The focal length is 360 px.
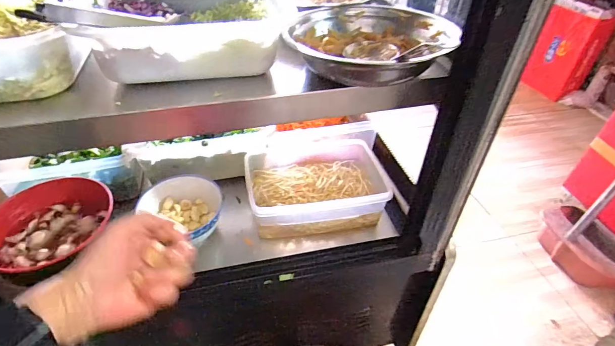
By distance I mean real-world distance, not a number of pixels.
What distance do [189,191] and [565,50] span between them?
1807mm

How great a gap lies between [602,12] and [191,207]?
184.7 centimetres

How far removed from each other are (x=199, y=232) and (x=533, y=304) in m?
1.005

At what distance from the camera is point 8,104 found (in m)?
0.389

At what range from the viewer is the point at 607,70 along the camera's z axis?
1645 mm

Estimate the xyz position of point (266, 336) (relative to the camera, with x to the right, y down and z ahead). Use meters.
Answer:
(-0.078, 0.301, 0.686)

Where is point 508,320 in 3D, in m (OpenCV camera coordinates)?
(0.600, 0.438, 1.151)

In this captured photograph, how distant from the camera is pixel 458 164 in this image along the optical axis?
0.446 metres

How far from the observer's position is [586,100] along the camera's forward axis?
1.719 meters

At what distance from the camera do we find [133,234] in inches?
13.27

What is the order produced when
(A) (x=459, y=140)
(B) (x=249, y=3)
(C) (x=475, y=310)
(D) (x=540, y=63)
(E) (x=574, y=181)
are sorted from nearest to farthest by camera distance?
(A) (x=459, y=140), (B) (x=249, y=3), (E) (x=574, y=181), (C) (x=475, y=310), (D) (x=540, y=63)

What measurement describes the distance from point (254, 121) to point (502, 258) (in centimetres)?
99.5

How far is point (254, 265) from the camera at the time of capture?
692mm

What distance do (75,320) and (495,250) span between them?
1203 mm

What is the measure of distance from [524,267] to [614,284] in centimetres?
19.7

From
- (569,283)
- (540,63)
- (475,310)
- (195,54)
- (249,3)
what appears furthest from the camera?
(540,63)

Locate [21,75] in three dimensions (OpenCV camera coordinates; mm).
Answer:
(-304, -104, 365)

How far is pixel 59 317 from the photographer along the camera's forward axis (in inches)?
11.25

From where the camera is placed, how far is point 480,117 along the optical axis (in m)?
0.405

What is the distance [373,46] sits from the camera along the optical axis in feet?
1.568

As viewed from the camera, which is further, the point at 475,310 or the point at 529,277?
the point at 475,310

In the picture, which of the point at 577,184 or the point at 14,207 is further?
the point at 577,184

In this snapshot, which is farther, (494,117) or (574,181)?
(574,181)
